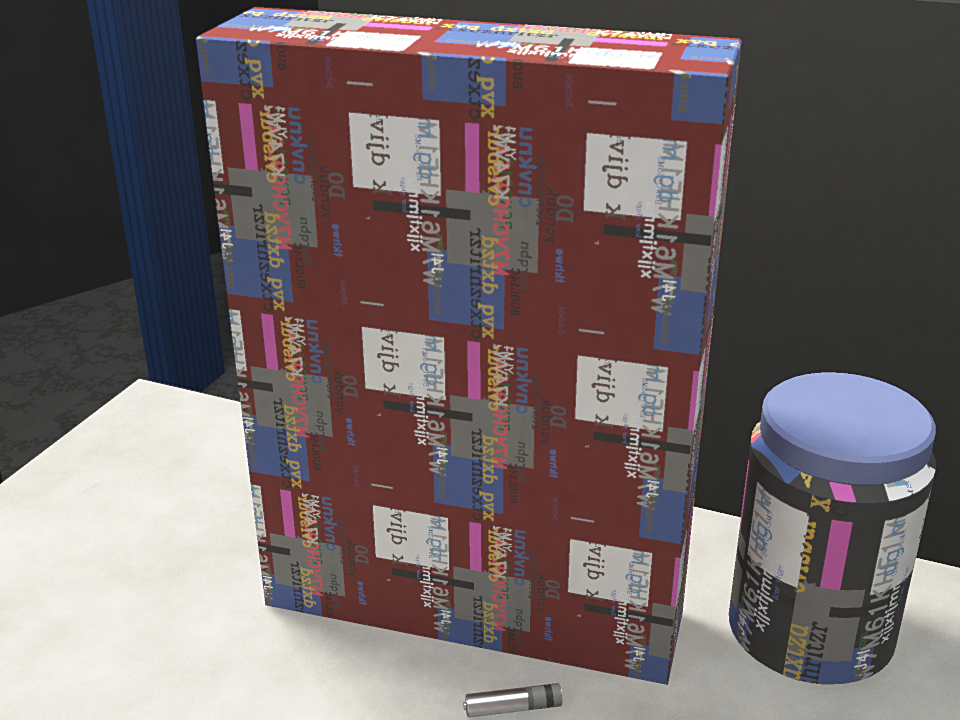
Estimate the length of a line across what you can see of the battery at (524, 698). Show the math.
True size ≈ 4.5 cm
Edge pixels: (463, 706), (561, 694)
Size in the image = √((561 - 463)² + (706 - 694)²) = 99 px
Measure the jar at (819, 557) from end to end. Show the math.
True size ≈ 14.4 cm
Edge pixels: (793, 678), (860, 376)
Size in the image = √((860 - 793)² + (678 - 376)²) = 309 px
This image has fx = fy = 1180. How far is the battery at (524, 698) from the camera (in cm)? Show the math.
Depth = focal length · true size / size in the image = 1180 · 4.5 / 99 = 53.6 cm
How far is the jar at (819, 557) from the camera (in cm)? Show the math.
Depth = focal length · true size / size in the image = 1180 · 14.4 / 309 = 55.0 cm
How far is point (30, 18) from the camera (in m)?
2.348
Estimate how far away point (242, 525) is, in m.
0.668
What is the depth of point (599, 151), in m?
0.442
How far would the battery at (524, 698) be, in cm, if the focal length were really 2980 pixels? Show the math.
Depth = focal length · true size / size in the image = 2980 · 4.5 / 99 = 135.5 cm
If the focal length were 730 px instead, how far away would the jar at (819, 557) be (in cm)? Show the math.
Depth = focal length · true size / size in the image = 730 · 14.4 / 309 = 34.0 cm
